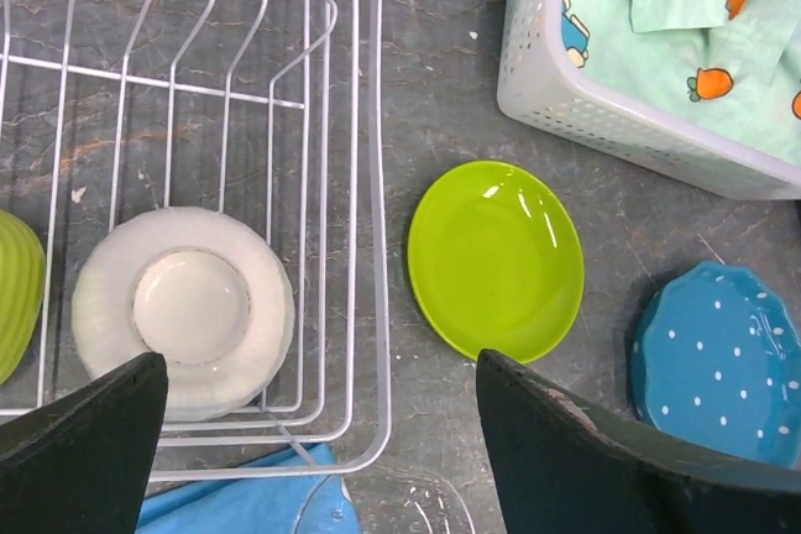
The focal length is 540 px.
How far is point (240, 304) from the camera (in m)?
0.249
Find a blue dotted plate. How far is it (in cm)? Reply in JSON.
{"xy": [720, 366], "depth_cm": 45.8}
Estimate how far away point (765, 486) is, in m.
0.059
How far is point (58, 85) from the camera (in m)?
0.321
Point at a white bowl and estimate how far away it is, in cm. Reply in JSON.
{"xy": [184, 288], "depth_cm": 24.0}
